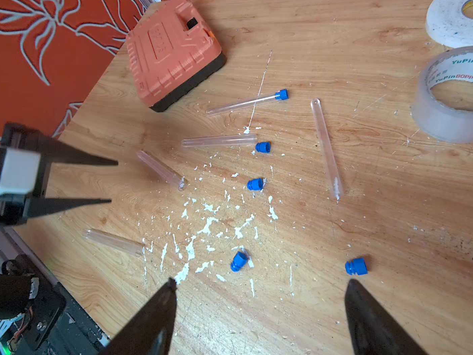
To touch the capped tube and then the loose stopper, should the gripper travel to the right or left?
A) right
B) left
A) right
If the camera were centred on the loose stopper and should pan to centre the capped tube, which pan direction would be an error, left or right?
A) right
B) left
A) right
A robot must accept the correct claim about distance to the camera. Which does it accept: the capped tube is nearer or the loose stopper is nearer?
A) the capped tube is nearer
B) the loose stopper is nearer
B) the loose stopper is nearer
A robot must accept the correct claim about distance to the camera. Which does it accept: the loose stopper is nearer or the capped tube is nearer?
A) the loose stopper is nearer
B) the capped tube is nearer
A) the loose stopper is nearer
